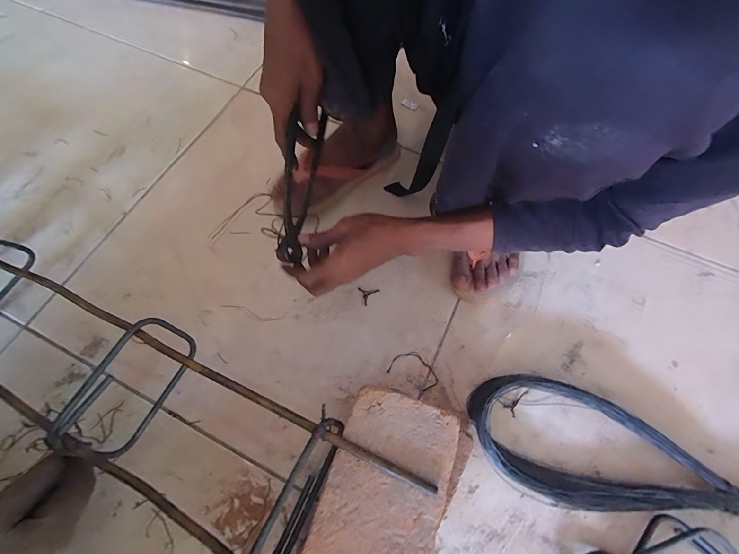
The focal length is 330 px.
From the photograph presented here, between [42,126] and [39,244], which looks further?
[42,126]

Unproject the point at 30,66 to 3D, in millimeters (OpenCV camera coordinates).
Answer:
(-614, -380, 606)

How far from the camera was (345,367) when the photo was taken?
1.386 ft

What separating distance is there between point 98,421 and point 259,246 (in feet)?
0.918

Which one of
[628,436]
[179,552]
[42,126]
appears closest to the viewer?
[179,552]

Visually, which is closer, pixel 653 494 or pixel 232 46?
pixel 653 494

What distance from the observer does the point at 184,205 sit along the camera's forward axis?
51.2 cm

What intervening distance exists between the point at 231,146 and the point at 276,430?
1.459ft

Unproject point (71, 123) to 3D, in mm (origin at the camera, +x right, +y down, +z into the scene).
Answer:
(-500, -258, 562)

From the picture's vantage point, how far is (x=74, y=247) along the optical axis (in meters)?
0.474

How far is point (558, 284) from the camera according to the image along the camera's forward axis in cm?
46.3

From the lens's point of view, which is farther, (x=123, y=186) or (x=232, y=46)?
(x=232, y=46)

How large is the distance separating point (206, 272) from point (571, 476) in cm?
51.5

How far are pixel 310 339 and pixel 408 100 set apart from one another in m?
0.441

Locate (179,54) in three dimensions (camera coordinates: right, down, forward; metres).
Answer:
(-0.365, -0.426, 0.641)

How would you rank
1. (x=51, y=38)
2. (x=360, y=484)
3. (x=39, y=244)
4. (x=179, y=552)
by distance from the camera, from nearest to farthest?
(x=360, y=484)
(x=179, y=552)
(x=39, y=244)
(x=51, y=38)

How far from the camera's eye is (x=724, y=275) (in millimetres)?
460

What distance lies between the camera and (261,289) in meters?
0.463

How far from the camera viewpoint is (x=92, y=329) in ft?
1.405

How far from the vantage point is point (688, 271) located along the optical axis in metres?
0.463

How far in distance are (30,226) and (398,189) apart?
1.765 ft

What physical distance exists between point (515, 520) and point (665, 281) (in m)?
0.370

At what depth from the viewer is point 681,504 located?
1.148ft
